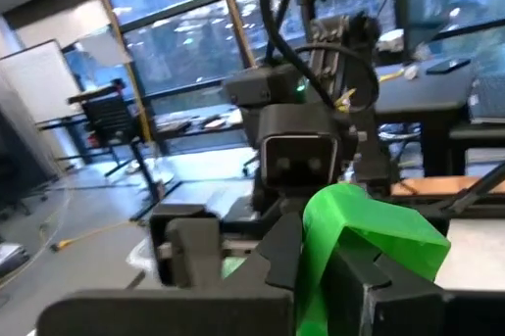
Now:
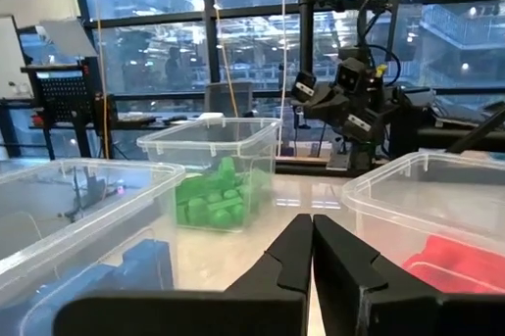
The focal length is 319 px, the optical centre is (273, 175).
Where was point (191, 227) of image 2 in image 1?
hidden
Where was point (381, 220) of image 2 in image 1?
out of view
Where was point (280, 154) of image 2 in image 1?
hidden
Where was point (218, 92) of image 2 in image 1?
hidden
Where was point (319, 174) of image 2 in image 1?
hidden
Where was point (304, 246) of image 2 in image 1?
on the gripper
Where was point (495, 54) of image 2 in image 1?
out of view
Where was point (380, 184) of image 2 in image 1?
out of view
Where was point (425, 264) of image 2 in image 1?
out of view
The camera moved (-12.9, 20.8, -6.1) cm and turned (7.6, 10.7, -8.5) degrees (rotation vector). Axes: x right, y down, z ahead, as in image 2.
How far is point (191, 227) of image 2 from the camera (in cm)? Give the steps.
Same point in image 1: hidden, so can't triangulate
Depth by eye ~ 54.2 cm
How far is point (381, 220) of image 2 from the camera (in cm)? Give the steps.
Same point in image 1: out of view, so can't triangulate
Depth by eye ~ 25.0 cm
